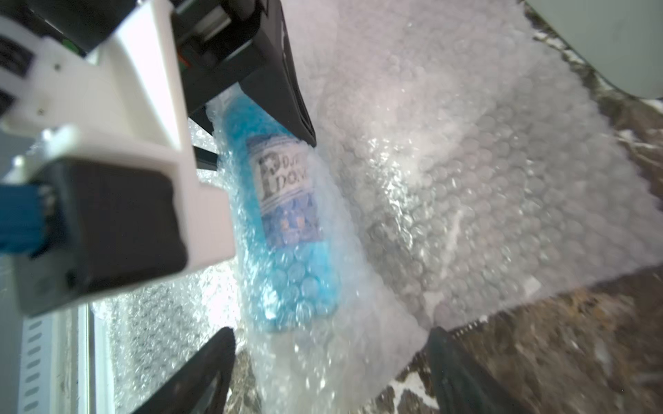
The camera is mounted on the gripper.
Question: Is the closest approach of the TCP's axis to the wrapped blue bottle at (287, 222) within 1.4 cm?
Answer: No

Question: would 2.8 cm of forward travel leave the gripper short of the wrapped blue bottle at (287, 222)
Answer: Yes

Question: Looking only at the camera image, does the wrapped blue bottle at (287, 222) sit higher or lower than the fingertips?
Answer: Higher

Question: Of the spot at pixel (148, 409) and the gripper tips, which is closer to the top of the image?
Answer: The gripper tips

